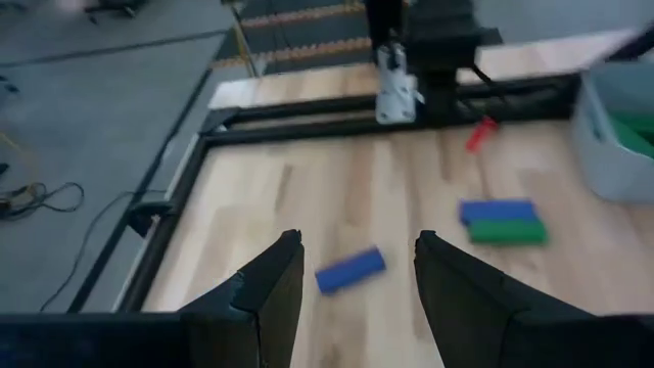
<question>Drawing a vertical line through the green block seen at (516, 231), how many of the blue block seen at (345, 272) and the green block seen at (516, 231) lie strictly to its left in the picture: none or one?</question>
<answer>one</answer>
<question>Suppose I flip the picture like a mirror. Where does the blue block seen at (345, 272) land relative to the green block seen at (516, 231): left or right?</question>
<answer>right</answer>
<question>Ignoring the half of the frame that the grey bin seen at (616, 82) is in, which half remains to look at, left or right?</question>
<answer>left</answer>
